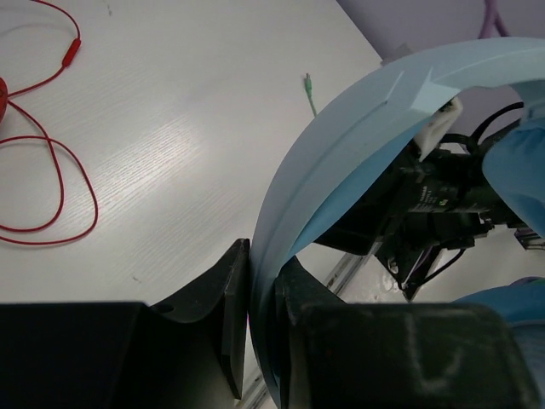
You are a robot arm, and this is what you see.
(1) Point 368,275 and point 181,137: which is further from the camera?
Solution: point 368,275
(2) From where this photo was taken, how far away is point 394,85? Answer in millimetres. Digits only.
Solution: 88
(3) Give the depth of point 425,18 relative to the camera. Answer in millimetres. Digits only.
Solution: 643
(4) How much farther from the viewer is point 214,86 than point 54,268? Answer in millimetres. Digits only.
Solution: 155
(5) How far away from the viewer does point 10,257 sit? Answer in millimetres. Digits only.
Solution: 349
